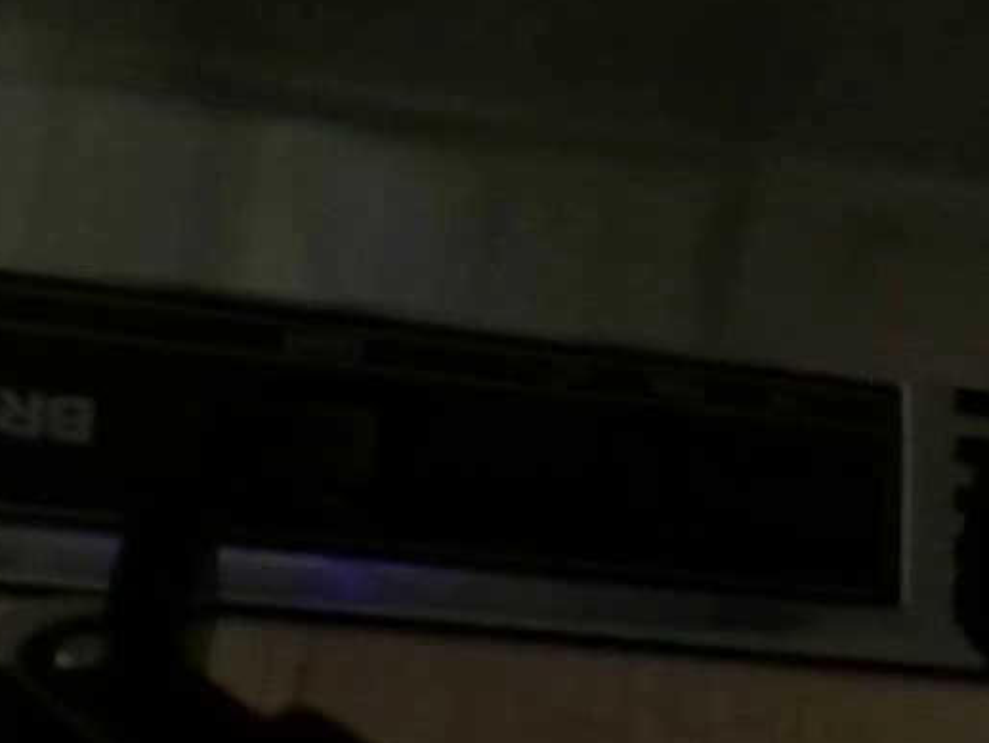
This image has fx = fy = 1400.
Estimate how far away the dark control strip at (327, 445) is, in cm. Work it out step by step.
Real size ≈ 3.0 cm
Edges: (316, 555), (341, 310)
Apparent size = √((341 - 316)² + (555 - 310)²) = 246 px
Distance = focal length · real size / apparent size = 1400 · 3.0 / 246 = 17.1 cm
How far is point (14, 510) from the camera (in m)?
0.165
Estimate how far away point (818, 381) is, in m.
0.184
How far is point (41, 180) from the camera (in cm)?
17.0
